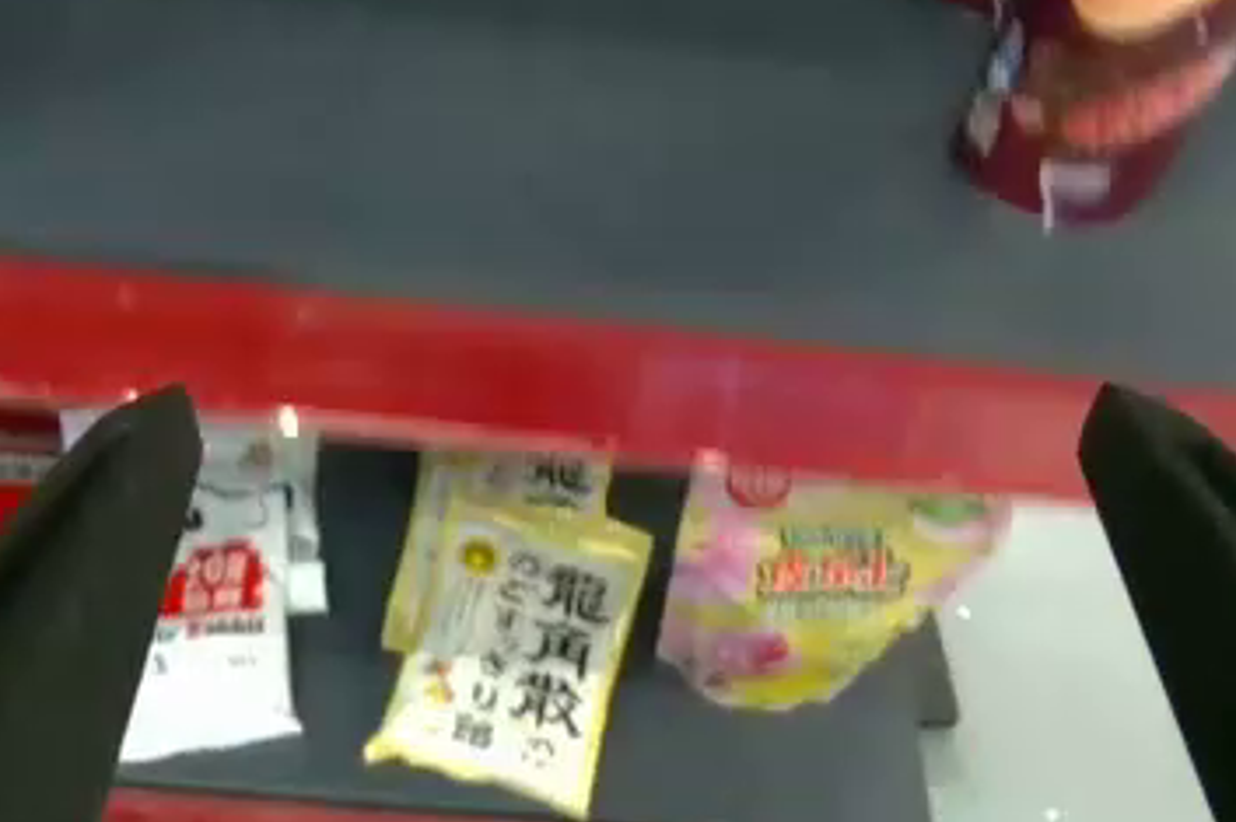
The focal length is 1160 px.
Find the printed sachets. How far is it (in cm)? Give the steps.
Pixel: (519, 624)
Edge pixels: (423, 621), (615, 674)
Apparent size = √((615 - 423)² + (674 - 621)²) = 199 px
Physical size ≈ 12.2 cm
Depth = focal length · physical size / apparent size = 1160 · 12.2 / 199 = 71.1 cm
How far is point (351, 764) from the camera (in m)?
0.673
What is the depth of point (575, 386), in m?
0.323
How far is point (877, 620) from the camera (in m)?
0.669
